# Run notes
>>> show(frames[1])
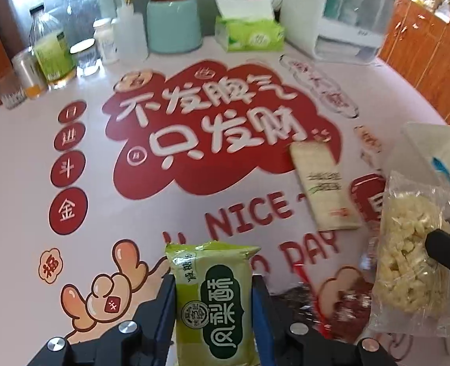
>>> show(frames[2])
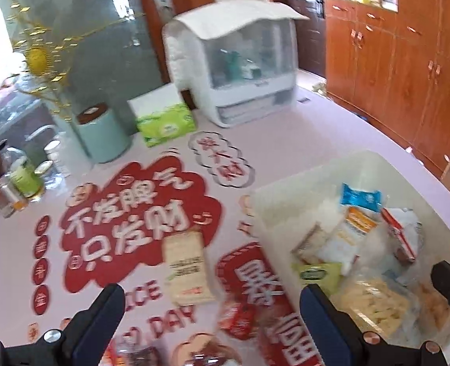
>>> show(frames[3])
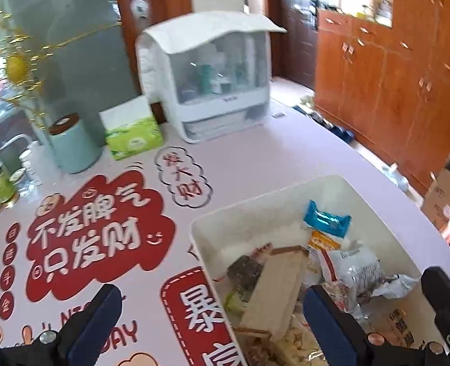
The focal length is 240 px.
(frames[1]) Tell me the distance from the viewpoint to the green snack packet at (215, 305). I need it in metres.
Depth: 0.094 meters.
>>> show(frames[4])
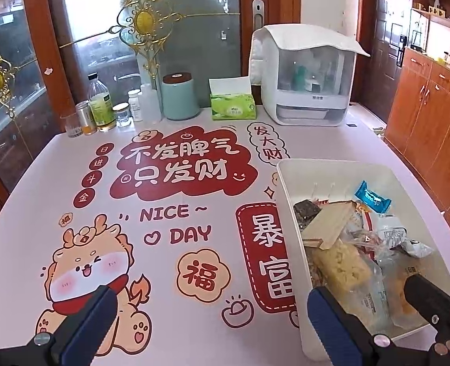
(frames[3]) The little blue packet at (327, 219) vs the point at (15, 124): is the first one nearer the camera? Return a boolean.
true
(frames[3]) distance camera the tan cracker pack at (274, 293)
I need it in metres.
About 0.245 meters.
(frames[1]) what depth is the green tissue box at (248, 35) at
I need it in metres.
Around 0.434 meters.
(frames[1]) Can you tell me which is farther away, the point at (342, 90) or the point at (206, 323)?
The point at (342, 90).
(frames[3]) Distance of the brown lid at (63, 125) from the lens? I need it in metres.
Looks like 0.484 meters.
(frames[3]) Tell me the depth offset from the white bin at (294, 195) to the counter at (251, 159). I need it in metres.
by 0.180 meters
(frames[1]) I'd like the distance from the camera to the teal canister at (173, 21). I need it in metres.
That's 0.386 meters.
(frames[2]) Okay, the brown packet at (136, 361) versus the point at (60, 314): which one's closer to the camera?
The brown packet at (136, 361) is closer.
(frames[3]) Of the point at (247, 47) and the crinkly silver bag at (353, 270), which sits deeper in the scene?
Farther: the point at (247, 47)
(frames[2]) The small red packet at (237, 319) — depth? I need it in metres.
About 0.246 meters.
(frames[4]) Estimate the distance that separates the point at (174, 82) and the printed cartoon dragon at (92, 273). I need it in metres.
About 0.552 meters apart.
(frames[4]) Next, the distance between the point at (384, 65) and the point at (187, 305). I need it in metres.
Best guess: 3.295 meters.
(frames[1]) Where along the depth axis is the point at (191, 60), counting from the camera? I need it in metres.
About 0.433 meters from the camera.
